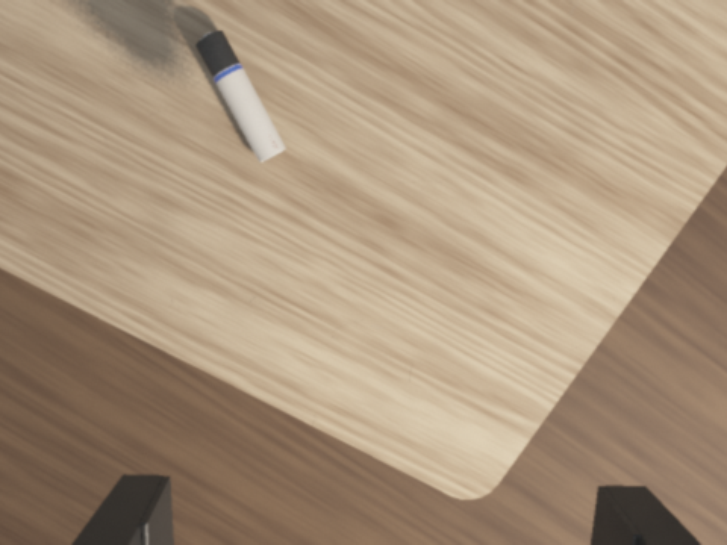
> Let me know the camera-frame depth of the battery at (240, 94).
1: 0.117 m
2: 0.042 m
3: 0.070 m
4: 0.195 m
4
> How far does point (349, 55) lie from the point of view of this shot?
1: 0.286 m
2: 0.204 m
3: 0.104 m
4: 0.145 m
2
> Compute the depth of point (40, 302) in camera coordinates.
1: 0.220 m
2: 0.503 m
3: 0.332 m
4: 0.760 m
1
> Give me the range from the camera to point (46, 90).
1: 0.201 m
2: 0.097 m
1
